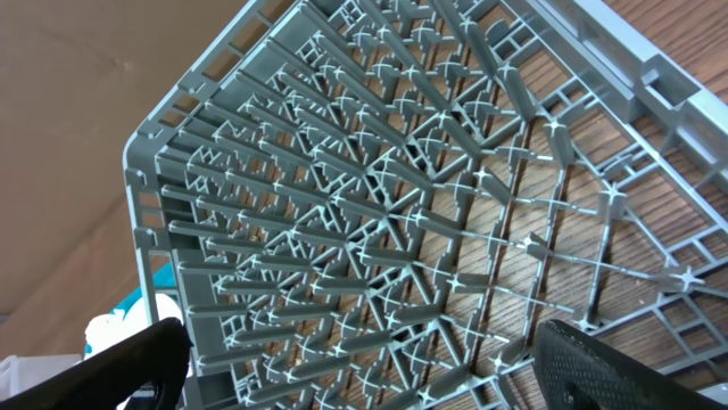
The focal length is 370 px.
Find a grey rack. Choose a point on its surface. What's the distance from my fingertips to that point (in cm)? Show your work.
Where the fingertips would meet: pixel (359, 339), depth ≈ 9.5 cm
Grey rack: pixel (307, 87), depth ≈ 41.9 cm
Ahead = object depth - fingertip depth = 41.9 - 9.5 = 32.4 cm
Right of the fingertips ≈ -6.0 cm
Down from the fingertips ≈ -16.7 cm
Total distance = √(ahead² + right² + down²) = √(32.4² + (-6.0)² + (-16.7)²) = 36.9 cm
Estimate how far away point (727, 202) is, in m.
0.23
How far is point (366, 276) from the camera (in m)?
0.36
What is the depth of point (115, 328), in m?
0.56
